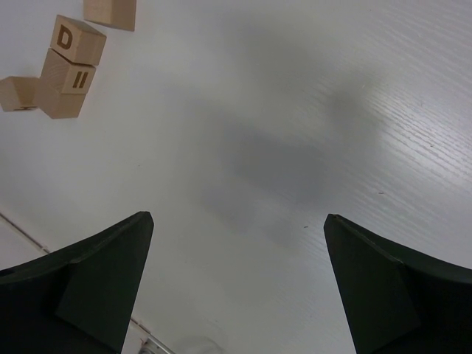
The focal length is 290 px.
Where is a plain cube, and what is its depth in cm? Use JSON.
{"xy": [18, 94], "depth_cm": 29.3}
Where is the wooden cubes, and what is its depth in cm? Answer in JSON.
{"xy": [63, 70], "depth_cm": 26.3}
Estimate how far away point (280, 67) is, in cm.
22.9
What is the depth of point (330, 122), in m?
0.227
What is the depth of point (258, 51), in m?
0.231
